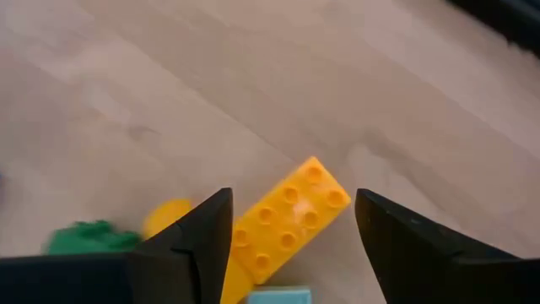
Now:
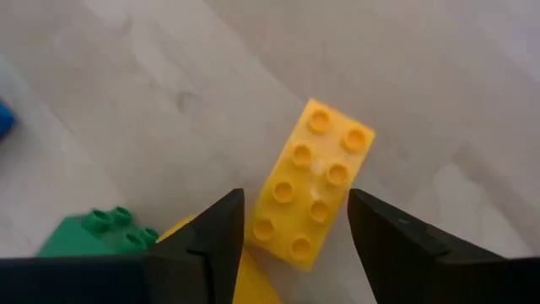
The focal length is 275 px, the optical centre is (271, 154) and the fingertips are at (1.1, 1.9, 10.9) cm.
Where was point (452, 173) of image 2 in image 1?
[362, 152]
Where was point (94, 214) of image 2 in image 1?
[80, 226]
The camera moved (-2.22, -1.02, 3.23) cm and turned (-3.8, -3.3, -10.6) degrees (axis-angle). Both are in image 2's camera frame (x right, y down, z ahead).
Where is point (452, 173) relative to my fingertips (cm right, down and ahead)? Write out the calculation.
In image 1: (362, 152)
Lens distortion: small
Corrected for the turn = (362, 152) rotated by (3.8, 3.3, 10.6) degrees = (380, 152)
Disparity in x = 380 - 452 = -72 px
Pixels from centre = 380 - 271 = 109 px
Depth = (focal length * move right - pixels from centre * move ahead) / disparity = (275 * (-2.22) - 109 * 3.23) / (-72) = (-610.5 - 352.07) / (-72) = -962.57 / (-72) = 13.4 cm
Right of the camera = (x - centre x) * depth / focal length = (452 - 271) * 13.4 / 275 = 8.8 cm
Down from the camera = (y - centre y) * depth / focal length = (173 - 154) * 13.4 / 275 = 0.9 cm
Offset = (right, down, depth) - fingertips = (8.8, 0.9, 13.4) - (1.1, 1.9, 10.9) = (7.7, -1.0, 2.5) cm
Would closing now pinch that exact spot? no
